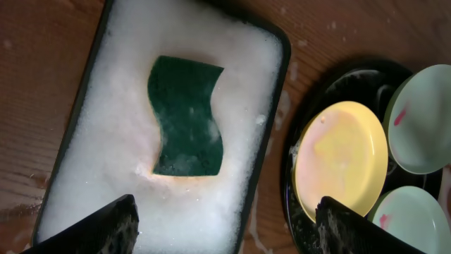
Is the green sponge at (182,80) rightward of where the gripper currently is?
no
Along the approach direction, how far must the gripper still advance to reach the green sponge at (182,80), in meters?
Roughly 0.147m ahead of the tips.
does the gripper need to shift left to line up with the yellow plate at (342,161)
no
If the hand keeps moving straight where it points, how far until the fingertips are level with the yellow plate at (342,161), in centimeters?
Roughly 21.8cm.
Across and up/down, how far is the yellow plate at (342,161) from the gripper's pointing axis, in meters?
Move the gripper 0.174m right and 0.126m down.
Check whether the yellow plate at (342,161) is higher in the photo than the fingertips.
Yes.
